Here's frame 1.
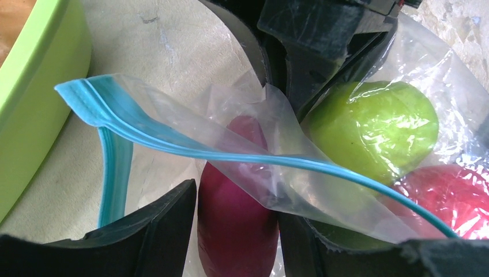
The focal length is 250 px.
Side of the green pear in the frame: right.
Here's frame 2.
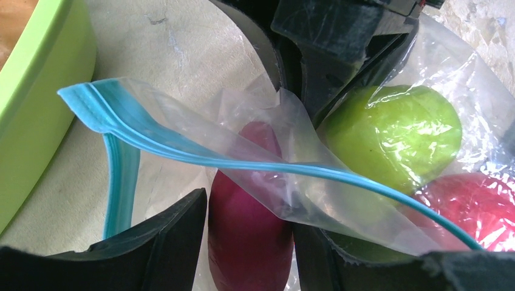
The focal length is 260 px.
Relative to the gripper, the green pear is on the right.
